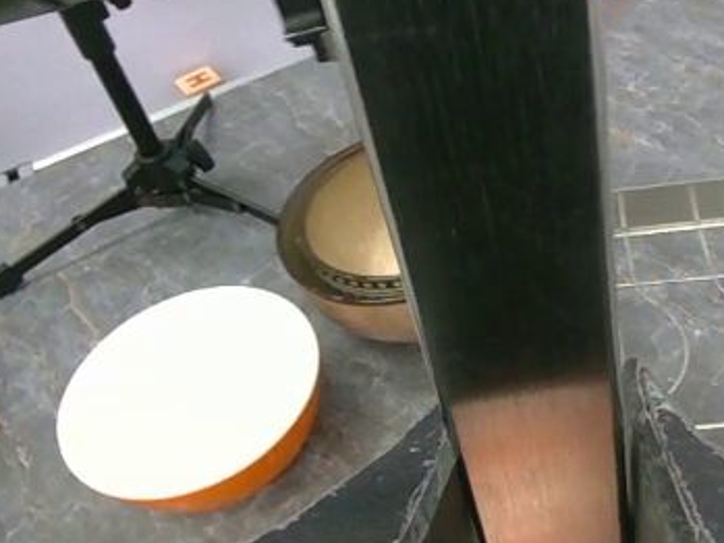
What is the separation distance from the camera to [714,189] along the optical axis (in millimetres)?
494

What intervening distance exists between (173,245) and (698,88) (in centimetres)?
35.4

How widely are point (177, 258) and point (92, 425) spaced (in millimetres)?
164

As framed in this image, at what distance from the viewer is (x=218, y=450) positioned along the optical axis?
16.99 inches

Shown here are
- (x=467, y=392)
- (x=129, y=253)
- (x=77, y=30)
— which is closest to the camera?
(x=467, y=392)

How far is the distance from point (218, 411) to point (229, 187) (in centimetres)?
21.1

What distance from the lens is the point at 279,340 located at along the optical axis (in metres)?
0.444

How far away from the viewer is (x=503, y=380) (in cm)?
9.0

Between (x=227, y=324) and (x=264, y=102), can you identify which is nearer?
(x=227, y=324)

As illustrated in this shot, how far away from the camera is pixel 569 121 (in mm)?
71

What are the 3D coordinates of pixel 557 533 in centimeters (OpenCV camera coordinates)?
(2.3, 3.2, 10.5)

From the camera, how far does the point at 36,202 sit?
0.661 metres

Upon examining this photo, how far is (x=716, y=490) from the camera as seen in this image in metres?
0.086

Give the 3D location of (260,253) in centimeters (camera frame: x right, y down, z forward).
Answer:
(-5.8, -1.0, 56.7)

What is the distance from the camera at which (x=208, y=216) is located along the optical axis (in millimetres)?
602

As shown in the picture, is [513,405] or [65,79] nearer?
[513,405]

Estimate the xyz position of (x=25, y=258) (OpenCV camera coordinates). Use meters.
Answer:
(-0.194, -0.008, 0.591)

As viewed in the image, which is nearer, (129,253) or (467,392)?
(467,392)

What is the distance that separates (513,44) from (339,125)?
1.906 ft

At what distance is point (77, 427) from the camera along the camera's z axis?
1.416 feet

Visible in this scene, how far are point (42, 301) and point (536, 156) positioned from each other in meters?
0.550

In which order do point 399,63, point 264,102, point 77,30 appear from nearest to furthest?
point 399,63 < point 77,30 < point 264,102
